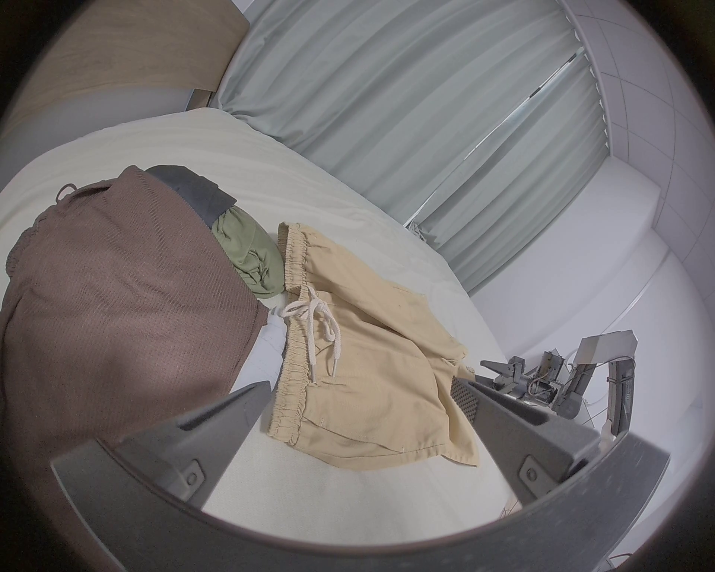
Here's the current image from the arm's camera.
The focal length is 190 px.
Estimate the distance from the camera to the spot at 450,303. 79.4 cm or so.
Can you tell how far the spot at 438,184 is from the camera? I'd say 116.7 cm.
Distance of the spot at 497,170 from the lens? It's 106.1 cm away.
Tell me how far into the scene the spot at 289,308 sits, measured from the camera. Roughly 22.4 cm.
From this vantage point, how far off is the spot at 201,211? 18.2 cm from the camera.
